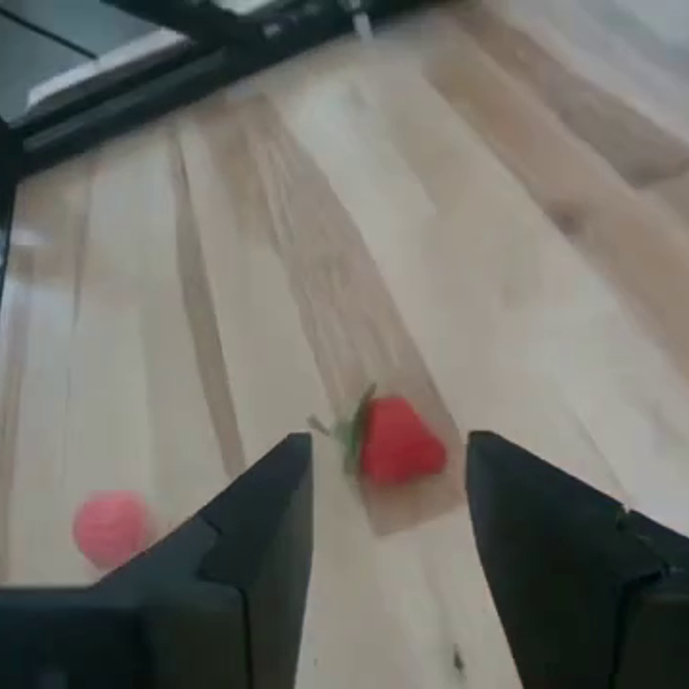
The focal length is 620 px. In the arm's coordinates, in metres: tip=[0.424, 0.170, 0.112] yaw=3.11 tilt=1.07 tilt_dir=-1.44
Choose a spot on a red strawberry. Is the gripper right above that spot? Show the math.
Red strawberry: pixel (402, 456)
Spot straight below the gripper: (473, 640)
Gap right in the image ≈ -0.016 m
Gap up in the image ≈ 0.062 m
Image right, in the arm's axes = (cos(yaw), sin(yaw)) = (cos(3.11), sin(3.11)) = (-1.000, 0.032)
Image up, in the arm's axes = (-sin(yaw), cos(yaw)) = (-0.032, -1.000)
Move = gap right · image right + gap up · image up = -0.016 · (-1.000, 0.032) + 0.062 · (-0.032, -1.000) = (0.014, -0.063) m
New position = tip + move = (0.424, 0.170) + (0.014, -0.063) = (0.438, 0.107) m
Distance to move = √(0.014² + (-0.063)²) = 0.065 m
Lined up (within 0.02 m)? 0.065 ≥ 0.02, so no
